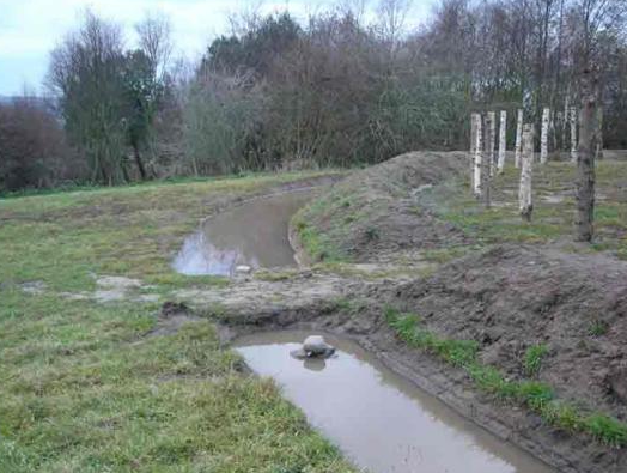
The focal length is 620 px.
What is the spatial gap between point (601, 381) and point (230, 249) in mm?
9635

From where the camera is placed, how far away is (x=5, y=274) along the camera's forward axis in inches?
418

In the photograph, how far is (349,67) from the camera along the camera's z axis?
29313 millimetres

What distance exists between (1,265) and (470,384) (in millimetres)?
9121

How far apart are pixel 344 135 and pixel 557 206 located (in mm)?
16354

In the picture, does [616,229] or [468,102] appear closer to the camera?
[616,229]

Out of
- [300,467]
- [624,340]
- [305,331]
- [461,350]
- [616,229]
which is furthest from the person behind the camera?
[616,229]

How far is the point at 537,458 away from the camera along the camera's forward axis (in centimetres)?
490

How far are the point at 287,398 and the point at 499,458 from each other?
2.04 m

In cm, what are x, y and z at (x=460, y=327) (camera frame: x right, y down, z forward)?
(159, 98, 669)

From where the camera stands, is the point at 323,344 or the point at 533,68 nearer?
the point at 323,344

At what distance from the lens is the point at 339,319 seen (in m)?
8.02

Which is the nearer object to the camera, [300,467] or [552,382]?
[300,467]

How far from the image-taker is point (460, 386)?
600 cm

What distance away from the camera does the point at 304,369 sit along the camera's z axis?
682cm

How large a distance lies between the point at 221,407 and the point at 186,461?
2.71 ft

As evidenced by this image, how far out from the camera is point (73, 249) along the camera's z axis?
41.6ft

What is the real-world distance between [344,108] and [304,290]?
2188 centimetres

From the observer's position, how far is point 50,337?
7.24 meters

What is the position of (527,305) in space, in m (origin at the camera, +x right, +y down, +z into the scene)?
(2.16, 0.70, 6.25)

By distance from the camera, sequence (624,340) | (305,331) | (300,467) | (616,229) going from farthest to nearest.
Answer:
(616,229) → (305,331) → (624,340) → (300,467)

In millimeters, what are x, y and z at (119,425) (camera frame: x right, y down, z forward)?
(-1596, 1552, 5047)

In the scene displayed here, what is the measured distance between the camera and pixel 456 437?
529 centimetres
